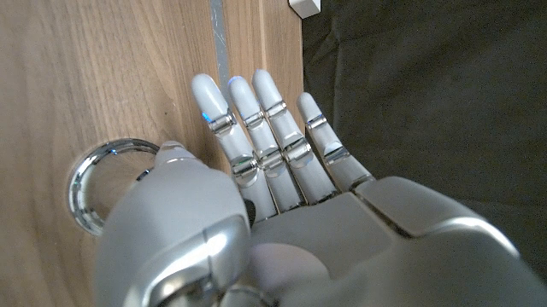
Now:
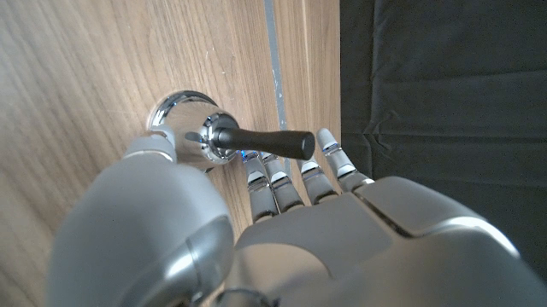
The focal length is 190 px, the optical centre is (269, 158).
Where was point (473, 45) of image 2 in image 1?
[413, 169]
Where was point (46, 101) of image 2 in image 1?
out of view
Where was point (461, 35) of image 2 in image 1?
[403, 159]
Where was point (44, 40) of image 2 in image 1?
out of view
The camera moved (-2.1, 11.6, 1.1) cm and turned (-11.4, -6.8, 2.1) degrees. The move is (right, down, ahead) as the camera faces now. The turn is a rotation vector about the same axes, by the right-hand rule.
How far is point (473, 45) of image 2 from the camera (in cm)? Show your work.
In image 1: (413, 169)
Lens distortion: small, but non-square pixels can throw off triangulation
Estimated depth ≈ 32.5 cm
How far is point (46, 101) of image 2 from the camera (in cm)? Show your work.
In image 1: out of view, so can't triangulate
Estimated depth ≈ 11.1 cm
